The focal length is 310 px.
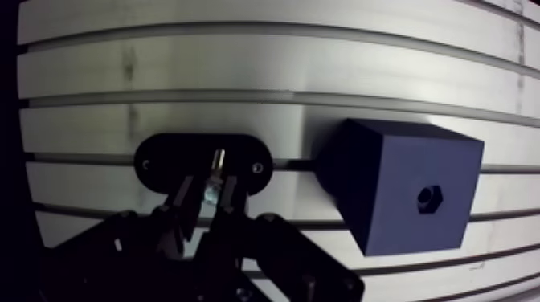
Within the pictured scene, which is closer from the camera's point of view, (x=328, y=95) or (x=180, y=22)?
(x=180, y=22)

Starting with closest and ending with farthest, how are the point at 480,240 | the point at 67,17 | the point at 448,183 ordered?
the point at 448,183 < the point at 67,17 < the point at 480,240

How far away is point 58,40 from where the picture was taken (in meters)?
0.204

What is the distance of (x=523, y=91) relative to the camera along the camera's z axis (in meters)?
0.215

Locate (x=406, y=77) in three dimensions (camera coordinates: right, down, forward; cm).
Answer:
(10.7, -6.3, 21.4)

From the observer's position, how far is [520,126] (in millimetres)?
224

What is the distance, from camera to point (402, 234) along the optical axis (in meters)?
0.170

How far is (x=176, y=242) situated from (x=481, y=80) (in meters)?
0.264

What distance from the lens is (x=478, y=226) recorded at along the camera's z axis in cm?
25.0

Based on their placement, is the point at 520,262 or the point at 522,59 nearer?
the point at 522,59

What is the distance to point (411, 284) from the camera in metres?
0.264

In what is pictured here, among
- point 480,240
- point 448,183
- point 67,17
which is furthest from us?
point 480,240

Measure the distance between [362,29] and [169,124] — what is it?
0.160 meters

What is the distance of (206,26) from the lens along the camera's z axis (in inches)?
8.18

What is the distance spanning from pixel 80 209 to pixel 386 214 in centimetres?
25.1

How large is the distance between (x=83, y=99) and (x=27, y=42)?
83 millimetres

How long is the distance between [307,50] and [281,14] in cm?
3.2

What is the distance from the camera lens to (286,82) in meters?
0.214

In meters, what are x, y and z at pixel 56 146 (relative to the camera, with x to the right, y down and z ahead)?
(-0.182, -0.011, 0.222)

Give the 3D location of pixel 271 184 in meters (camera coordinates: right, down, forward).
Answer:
(0.003, 0.019, 0.233)

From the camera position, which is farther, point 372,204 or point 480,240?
point 480,240

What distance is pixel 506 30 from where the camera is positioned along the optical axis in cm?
20.1

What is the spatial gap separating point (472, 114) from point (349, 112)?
0.122 m
